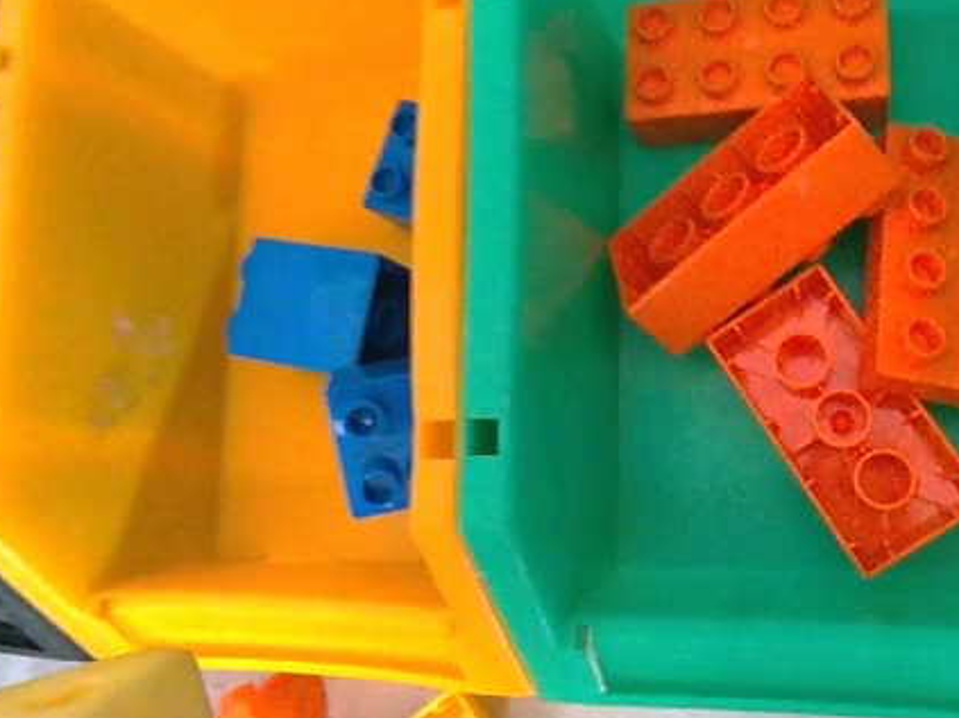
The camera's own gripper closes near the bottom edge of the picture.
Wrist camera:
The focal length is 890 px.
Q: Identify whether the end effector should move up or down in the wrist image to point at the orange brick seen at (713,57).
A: up
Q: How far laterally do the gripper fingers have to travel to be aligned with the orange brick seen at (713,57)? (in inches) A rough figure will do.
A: 1 in right
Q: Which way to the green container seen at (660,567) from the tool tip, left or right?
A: right
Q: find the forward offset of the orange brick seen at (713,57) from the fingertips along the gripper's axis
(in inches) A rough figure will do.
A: 6 in
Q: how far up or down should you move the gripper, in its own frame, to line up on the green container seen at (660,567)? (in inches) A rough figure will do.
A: 3 in down
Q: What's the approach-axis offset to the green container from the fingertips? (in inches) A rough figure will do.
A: 4 in
